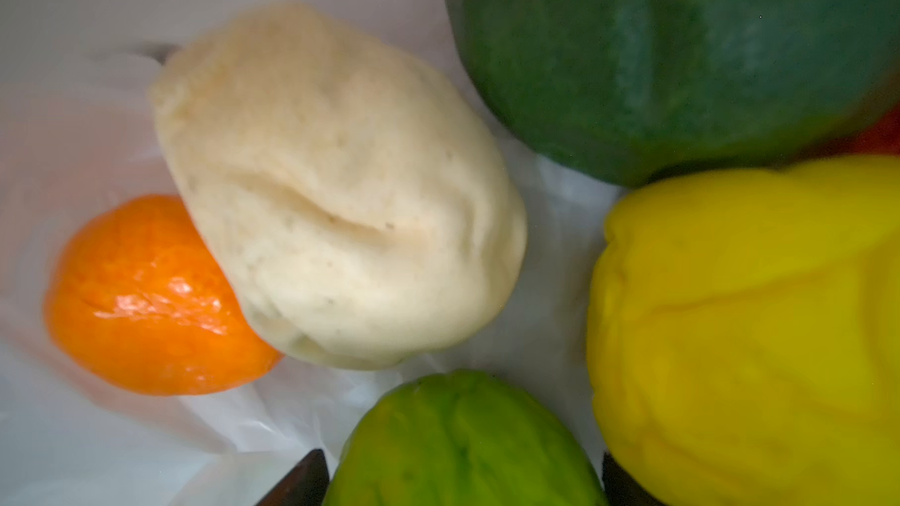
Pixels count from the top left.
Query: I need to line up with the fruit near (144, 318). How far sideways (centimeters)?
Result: 8.3 cm to the left
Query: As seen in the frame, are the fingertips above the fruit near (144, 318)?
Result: no
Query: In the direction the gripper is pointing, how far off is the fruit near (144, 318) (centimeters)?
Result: 1.2 cm
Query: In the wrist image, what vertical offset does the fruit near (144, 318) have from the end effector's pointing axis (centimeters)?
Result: 3.9 cm up
